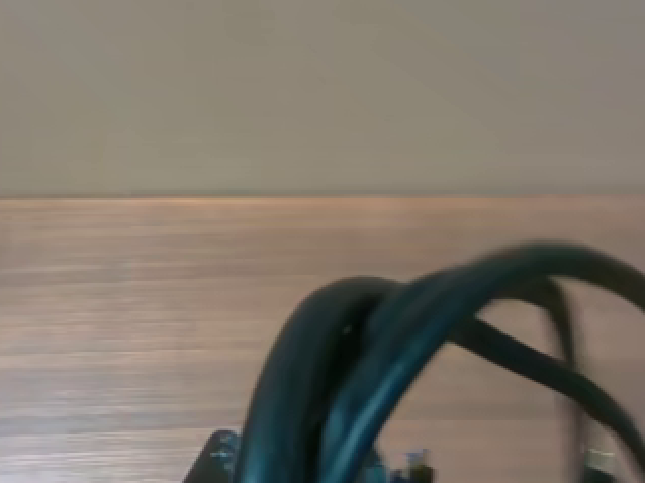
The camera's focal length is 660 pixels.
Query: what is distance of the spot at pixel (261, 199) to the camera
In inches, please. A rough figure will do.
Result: 24 in
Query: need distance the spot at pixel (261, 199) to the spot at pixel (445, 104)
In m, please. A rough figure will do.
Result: 0.18 m
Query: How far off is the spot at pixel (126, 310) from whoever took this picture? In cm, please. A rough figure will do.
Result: 52 cm
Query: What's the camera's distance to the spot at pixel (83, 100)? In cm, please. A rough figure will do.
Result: 55 cm
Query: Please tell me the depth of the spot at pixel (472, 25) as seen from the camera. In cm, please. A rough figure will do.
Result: 51 cm
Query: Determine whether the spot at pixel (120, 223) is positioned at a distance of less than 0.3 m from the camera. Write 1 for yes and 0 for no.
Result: 0
